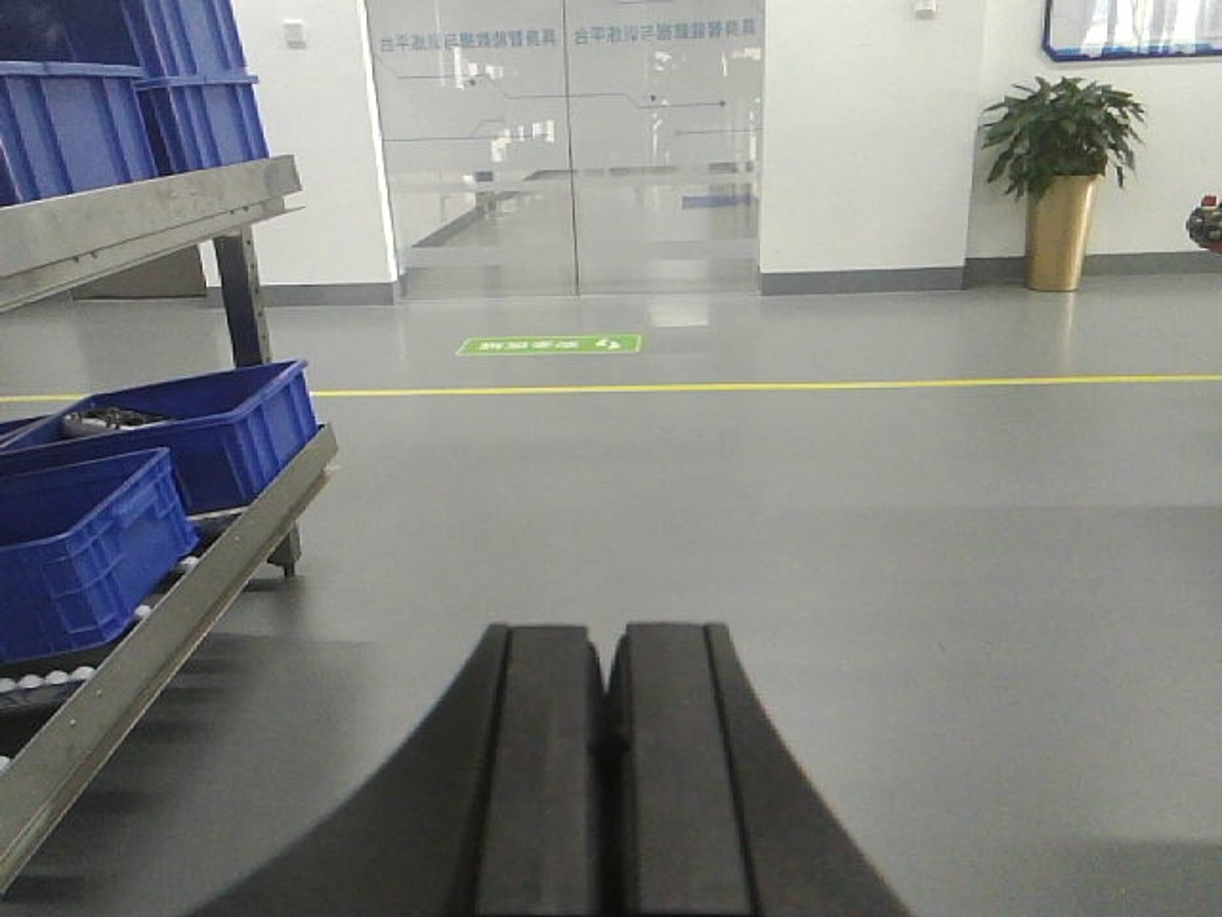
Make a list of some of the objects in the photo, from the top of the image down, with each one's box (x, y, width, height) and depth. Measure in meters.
1. blue plastic bin: [0, 61, 158, 145], 1.101 m
2. blue plastic bin: [137, 75, 132, 99], 1.453 m
3. green potted plant: [983, 78, 163, 212], 4.161 m
4. metal conveyor rack: [0, 157, 338, 735], 1.019 m
5. blue plastic bin: [0, 361, 317, 153], 1.580 m
6. blue plastic bin: [0, 449, 199, 214], 1.193 m

